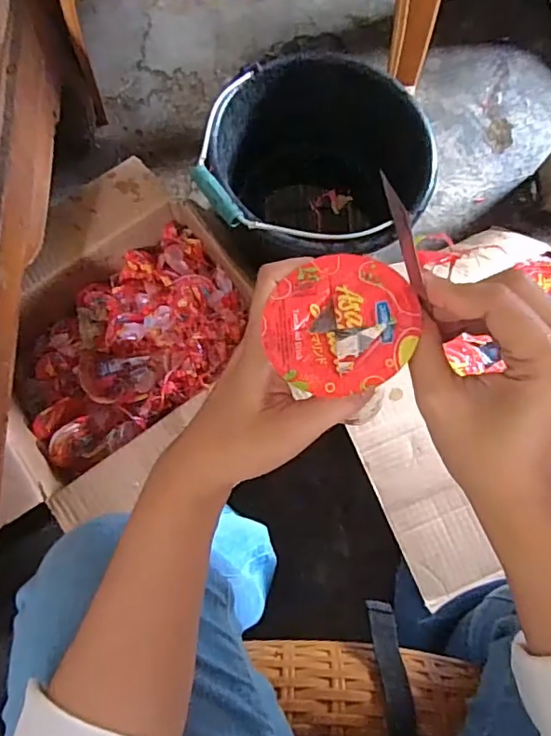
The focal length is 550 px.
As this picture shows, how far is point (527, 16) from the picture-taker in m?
1.001

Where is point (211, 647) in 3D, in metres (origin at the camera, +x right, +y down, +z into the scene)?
(-0.040, 0.175, 0.346)

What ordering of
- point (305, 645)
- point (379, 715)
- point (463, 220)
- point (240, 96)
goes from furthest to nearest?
point (463, 220) → point (240, 96) → point (305, 645) → point (379, 715)

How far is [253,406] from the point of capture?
27.0 centimetres

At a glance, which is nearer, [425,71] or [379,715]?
[379,715]

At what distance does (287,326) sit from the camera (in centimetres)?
26.4

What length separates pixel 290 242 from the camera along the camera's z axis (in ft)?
2.000

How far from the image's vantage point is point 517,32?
995 mm

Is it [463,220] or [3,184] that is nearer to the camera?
[3,184]

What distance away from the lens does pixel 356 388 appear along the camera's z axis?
24.7cm

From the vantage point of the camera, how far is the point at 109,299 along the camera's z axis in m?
0.764

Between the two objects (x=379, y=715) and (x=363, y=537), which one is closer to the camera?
(x=379, y=715)

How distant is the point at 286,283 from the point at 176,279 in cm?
50.1

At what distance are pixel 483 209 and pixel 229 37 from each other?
54.0 centimetres

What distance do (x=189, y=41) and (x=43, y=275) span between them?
0.559 meters

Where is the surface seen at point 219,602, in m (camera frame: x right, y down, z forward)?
(-0.038, 0.157, 0.369)

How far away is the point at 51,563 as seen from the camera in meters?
0.359

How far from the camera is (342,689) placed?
41.9 cm

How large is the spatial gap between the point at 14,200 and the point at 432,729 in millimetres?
641

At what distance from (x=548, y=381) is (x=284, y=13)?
1013mm

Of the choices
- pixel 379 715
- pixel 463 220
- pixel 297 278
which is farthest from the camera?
pixel 463 220

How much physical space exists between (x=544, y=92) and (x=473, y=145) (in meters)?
0.176

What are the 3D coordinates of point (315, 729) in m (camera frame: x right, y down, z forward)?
(0.029, 0.267, 0.406)
